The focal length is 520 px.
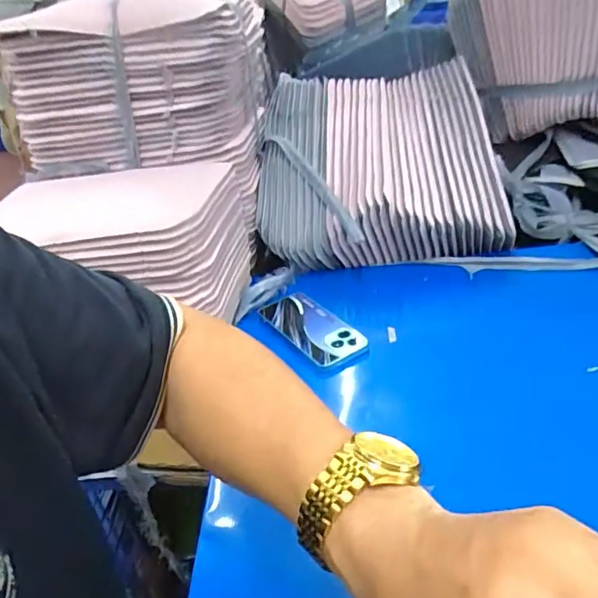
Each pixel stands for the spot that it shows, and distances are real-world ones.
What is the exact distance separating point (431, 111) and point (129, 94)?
46.1 cm

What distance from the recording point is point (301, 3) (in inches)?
52.39

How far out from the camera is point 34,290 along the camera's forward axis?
263 millimetres

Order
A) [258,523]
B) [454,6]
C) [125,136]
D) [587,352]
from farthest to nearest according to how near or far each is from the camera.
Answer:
[454,6] → [125,136] → [587,352] → [258,523]

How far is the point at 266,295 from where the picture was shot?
0.77m

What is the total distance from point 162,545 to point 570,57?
1098 mm

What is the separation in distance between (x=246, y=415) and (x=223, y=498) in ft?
0.72

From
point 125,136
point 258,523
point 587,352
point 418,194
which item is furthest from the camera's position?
point 418,194

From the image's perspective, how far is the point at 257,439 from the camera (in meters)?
0.29

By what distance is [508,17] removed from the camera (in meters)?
1.02

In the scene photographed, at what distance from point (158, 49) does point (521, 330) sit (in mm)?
588

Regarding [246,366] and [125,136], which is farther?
[125,136]

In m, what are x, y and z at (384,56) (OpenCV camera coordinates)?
(0.188, -0.527, 1.175)

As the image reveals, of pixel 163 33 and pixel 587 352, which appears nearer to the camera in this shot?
pixel 587 352

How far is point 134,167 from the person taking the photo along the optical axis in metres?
0.78

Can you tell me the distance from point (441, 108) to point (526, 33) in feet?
1.09

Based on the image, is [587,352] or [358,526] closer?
[358,526]

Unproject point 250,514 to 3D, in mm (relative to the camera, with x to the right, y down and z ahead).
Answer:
(-45, 201, 476)

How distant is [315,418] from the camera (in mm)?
298

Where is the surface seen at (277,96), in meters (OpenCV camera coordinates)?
(-0.035, -0.335, 0.897)

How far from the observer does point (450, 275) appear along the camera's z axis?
795 millimetres

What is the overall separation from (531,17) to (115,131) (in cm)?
78.5

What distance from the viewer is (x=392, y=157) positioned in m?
0.88
